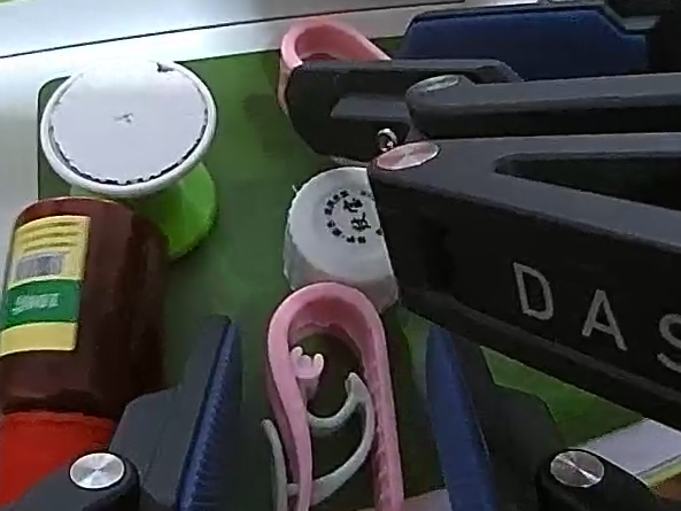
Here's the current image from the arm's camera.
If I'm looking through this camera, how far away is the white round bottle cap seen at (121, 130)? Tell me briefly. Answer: Maybe 12.7 centimeters.
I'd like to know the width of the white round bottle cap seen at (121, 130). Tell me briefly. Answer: Around 3.4 centimeters, I'd say.
